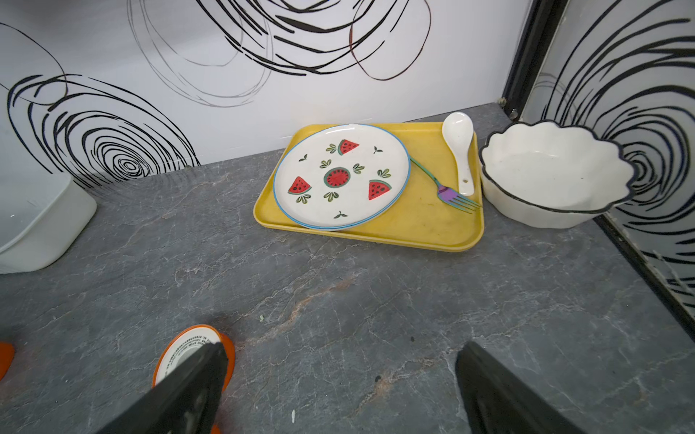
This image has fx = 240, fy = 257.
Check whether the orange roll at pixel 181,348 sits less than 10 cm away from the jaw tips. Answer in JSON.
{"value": false}
